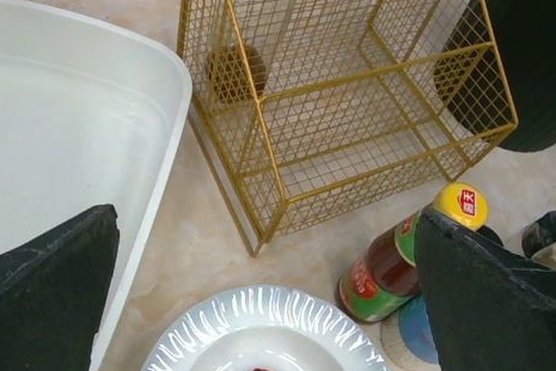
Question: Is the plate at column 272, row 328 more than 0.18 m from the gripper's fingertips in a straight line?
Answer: Yes.

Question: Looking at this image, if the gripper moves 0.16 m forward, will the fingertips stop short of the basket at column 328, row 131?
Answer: Yes.

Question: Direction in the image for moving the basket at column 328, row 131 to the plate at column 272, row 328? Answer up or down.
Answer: down

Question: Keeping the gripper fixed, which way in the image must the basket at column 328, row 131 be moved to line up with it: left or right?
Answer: left

